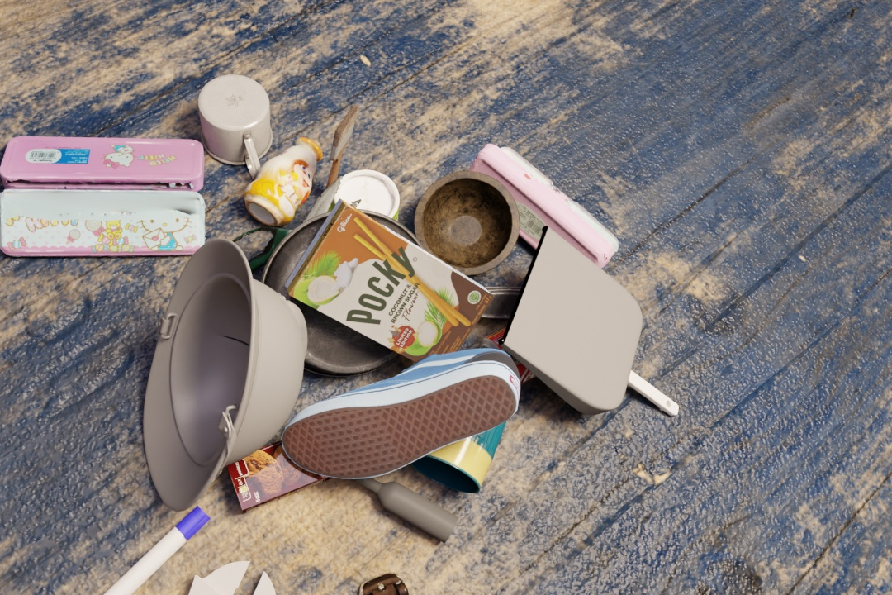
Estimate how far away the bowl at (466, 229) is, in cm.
89.7
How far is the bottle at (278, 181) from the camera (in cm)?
87.9
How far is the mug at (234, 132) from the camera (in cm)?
88.8
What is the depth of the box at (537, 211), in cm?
92.7
